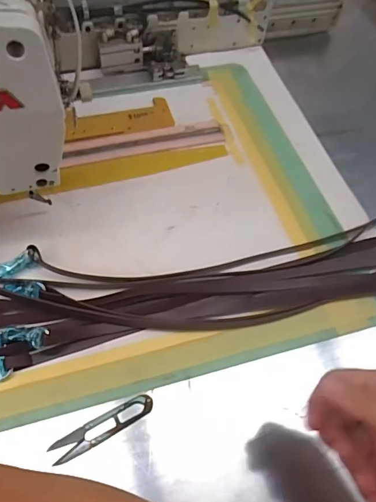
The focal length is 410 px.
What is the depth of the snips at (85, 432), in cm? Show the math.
Edges: (53, 464), (153, 405)
True size ≈ 11.1 cm
Size in pixels = √((153 − 53)² + (464 − 405)²) = 116 px
Depth = focal length × true size / size in pixels = 410 × 11.1 / 116 = 39.2 cm
